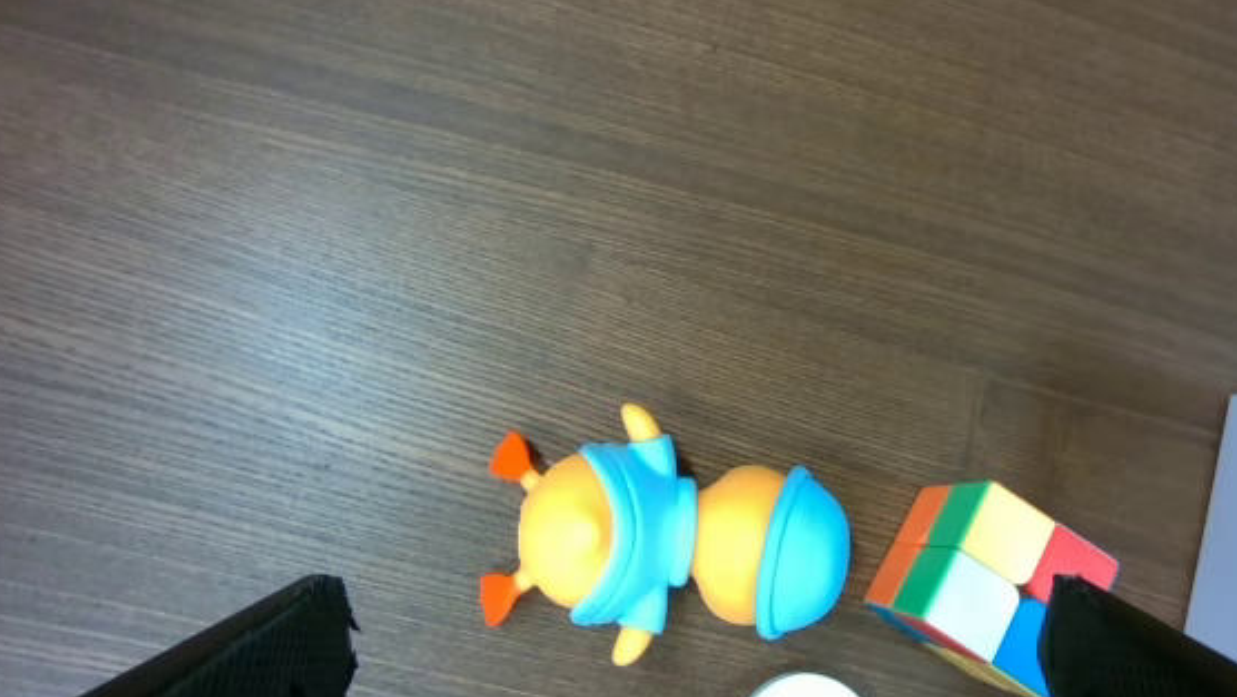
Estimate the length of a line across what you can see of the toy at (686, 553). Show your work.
Physical size ≈ 10.0 cm
Endpoints: (524, 503), (834, 599)
Apparent size = √((834 − 524)² + (599 − 503)²) = 325 px
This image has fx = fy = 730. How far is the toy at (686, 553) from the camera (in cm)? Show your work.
Distance from the camera = focal length × physical size / apparent size = 730 × 10.0 / 325 = 22.5 cm
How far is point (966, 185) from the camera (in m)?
0.310
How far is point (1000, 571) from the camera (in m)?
0.220
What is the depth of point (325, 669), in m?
0.089
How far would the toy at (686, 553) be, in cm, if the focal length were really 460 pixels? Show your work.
Distance from the camera = focal length × physical size / apparent size = 460 × 10.0 / 325 = 14.2 cm
